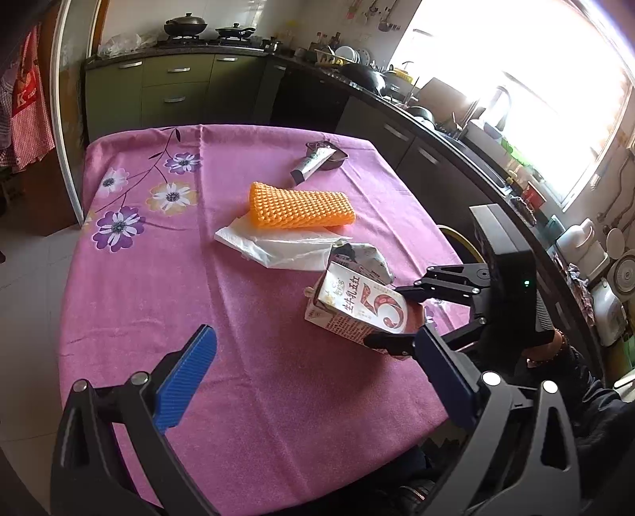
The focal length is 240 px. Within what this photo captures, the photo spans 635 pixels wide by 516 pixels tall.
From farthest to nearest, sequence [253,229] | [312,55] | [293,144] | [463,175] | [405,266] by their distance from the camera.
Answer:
[312,55] → [463,175] → [293,144] → [405,266] → [253,229]

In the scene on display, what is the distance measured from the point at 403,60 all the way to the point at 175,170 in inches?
64.79

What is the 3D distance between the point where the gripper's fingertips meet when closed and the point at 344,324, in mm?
97

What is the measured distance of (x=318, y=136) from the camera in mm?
476

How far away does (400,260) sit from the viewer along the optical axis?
34.2 cm

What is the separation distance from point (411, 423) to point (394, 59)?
72.34 inches

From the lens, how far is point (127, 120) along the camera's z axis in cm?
102.1

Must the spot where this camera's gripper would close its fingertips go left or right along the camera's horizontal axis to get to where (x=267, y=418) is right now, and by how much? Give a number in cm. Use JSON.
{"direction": "left", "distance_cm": 3.8}

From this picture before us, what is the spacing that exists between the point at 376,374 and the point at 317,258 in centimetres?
14.3

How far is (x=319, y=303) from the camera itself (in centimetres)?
21.3

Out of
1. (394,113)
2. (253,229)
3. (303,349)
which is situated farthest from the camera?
(394,113)

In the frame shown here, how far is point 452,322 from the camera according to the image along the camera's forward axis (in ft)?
0.986

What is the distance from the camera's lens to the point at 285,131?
1.444ft

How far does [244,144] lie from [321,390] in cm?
40.8

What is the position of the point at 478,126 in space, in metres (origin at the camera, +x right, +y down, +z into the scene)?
(0.914, -0.752, 0.978)

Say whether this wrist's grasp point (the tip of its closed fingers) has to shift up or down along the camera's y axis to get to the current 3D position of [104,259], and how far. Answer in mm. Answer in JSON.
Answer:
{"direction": "up", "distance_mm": 36}

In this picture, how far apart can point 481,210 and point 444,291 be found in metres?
0.095

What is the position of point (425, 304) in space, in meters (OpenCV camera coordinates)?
(0.150, 0.059, 0.304)

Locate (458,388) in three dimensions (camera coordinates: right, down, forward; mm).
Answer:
(52, 46, 68)

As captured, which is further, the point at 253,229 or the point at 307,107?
the point at 307,107

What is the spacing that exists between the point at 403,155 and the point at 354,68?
0.598 m

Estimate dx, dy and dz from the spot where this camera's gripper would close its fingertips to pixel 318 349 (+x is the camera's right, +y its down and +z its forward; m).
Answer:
(0.004, 0.048, 0.090)

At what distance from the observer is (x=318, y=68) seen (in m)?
1.079

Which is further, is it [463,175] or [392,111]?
[392,111]

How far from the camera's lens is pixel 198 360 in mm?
91

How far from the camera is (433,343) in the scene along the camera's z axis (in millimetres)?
92

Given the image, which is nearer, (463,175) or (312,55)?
(463,175)
